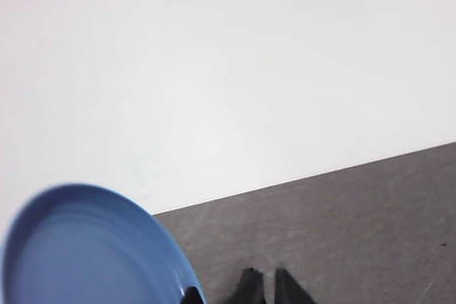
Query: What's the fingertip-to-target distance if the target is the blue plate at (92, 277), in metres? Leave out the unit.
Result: 0.256
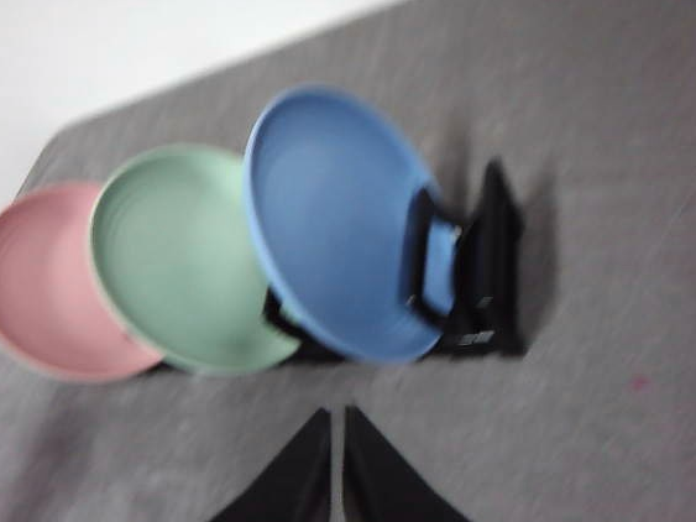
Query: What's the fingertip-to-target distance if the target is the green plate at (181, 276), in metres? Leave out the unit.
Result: 0.353
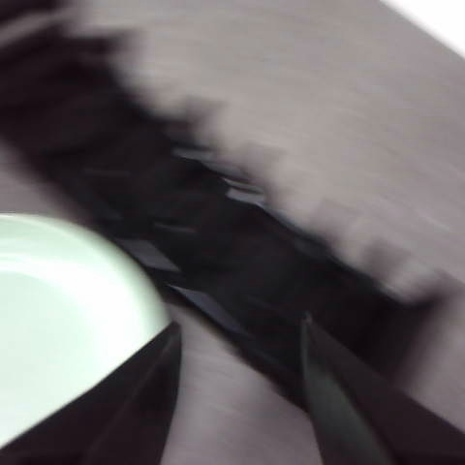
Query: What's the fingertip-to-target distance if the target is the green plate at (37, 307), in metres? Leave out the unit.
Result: 0.221
